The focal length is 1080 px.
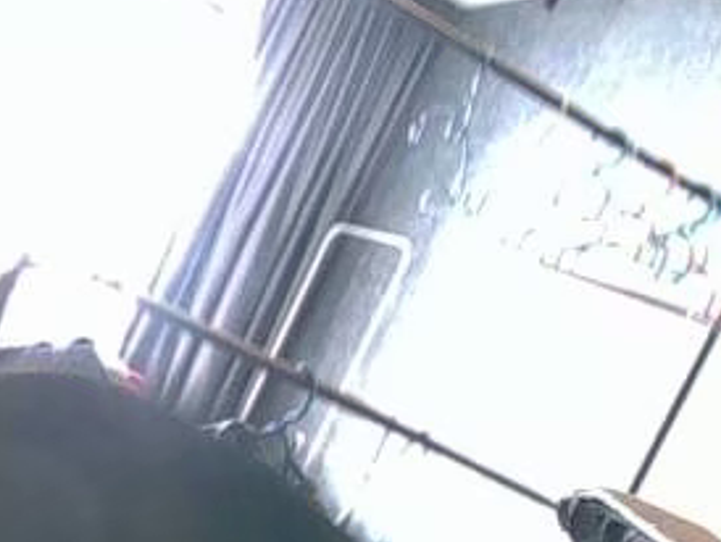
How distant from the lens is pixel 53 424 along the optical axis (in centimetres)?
9.6

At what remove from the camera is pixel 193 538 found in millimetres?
99

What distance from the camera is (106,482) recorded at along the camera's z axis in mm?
96

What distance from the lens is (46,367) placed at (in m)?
0.097

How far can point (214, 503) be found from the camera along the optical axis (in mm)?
98
